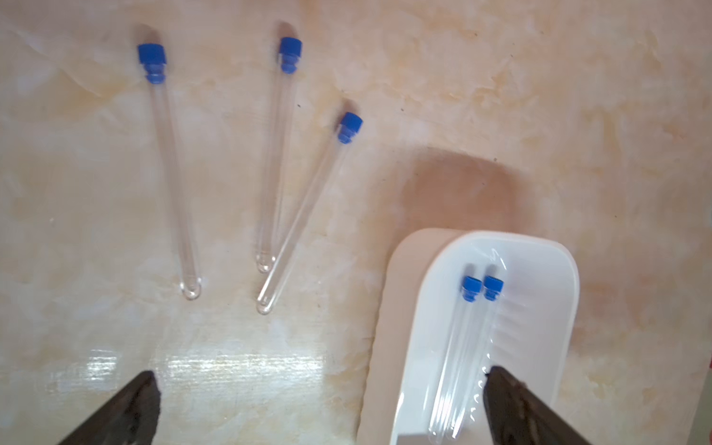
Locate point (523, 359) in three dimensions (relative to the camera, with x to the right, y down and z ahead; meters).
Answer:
(0.156, 0.121, 0.334)

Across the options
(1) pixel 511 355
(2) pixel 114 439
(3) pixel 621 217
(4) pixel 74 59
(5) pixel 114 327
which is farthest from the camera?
(3) pixel 621 217

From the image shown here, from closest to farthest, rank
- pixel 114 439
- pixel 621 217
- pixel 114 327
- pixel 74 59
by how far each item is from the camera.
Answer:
pixel 114 439 < pixel 74 59 < pixel 114 327 < pixel 621 217

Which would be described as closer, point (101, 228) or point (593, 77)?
point (101, 228)

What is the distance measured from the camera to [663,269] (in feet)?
1.57

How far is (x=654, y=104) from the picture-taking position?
0.41 meters

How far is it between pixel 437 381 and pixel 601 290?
0.24m

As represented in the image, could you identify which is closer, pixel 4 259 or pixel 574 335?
pixel 4 259

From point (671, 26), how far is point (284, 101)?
460 millimetres

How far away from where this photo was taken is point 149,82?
189mm

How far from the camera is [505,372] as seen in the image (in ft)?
0.33

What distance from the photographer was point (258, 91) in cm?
21.9

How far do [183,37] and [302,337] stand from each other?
229 mm

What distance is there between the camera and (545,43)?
0.33 meters

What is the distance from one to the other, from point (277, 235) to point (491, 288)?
21.9cm

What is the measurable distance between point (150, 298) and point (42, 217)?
8.2 centimetres

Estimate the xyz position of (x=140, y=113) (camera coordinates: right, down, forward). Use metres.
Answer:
(-0.142, -0.067, 0.190)

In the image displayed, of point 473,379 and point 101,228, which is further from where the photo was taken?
point 473,379

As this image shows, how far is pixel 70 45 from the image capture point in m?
0.17

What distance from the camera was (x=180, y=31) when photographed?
0.19m

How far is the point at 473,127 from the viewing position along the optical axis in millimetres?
306

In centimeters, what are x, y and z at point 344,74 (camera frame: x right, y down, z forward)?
(-1.0, -10.8, 24.4)

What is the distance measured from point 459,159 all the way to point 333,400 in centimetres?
23.4
